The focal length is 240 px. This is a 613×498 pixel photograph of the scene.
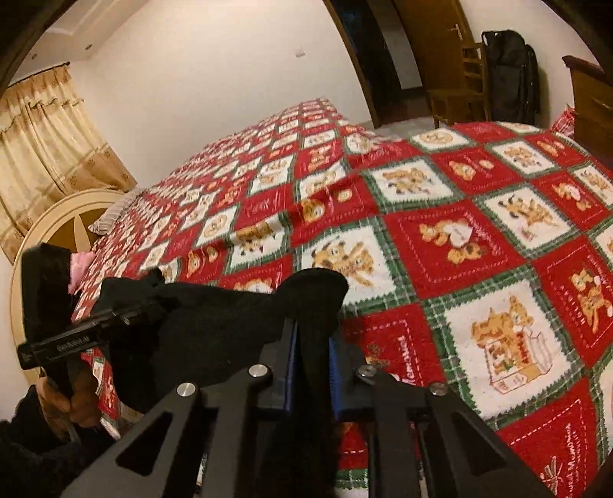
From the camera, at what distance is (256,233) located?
28.2cm

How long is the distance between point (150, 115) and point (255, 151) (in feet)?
6.81

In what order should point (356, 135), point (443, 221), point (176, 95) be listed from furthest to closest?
1. point (176, 95)
2. point (356, 135)
3. point (443, 221)

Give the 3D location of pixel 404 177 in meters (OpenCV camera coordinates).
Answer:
(0.104, -0.095, 0.231)

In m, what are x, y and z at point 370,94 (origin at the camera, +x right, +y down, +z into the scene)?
(0.610, -1.680, 1.841)

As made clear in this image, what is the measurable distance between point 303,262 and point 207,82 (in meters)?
2.38

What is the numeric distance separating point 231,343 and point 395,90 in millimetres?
4138

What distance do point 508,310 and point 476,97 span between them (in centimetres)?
181.4

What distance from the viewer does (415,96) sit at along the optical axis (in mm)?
2854

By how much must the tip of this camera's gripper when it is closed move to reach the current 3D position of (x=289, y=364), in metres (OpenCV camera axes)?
(-0.008, 0.001, -0.047)

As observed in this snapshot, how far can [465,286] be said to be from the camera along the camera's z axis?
0.13 meters

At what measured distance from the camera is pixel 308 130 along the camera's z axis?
57.8 centimetres

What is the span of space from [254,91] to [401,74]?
8.766ft

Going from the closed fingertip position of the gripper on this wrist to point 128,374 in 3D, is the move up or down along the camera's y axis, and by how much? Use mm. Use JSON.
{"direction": "down", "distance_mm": 57}

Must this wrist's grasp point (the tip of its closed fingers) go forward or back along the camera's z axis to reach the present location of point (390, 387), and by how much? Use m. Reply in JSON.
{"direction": "back", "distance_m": 0.061}

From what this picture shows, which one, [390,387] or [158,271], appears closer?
[390,387]

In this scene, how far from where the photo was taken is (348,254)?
18.5 cm

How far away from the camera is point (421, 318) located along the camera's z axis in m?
0.13

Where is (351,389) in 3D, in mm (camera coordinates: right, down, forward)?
(14, 42, 70)

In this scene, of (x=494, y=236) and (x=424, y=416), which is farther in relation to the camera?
(x=494, y=236)

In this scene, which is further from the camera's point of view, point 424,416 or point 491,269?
point 491,269

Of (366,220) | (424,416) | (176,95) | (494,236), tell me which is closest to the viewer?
(424,416)

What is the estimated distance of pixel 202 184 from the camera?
628 millimetres

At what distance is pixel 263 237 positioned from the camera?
11.04 inches

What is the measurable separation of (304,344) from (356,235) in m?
0.12

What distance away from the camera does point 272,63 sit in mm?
1561

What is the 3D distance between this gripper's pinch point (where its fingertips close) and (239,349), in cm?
5.2
